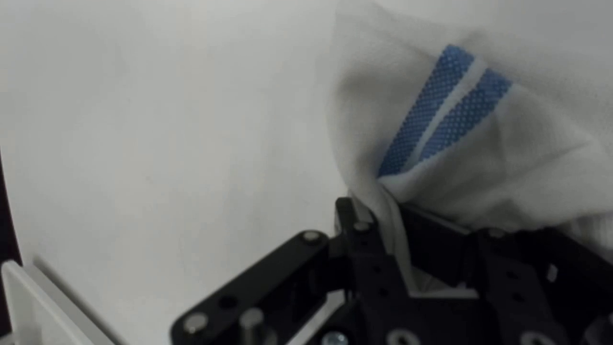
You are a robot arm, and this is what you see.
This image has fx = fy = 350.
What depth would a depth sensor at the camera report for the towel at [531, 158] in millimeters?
129 millimeters
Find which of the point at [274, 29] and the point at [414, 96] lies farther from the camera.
the point at [274, 29]
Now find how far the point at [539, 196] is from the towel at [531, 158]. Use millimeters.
14 millimeters
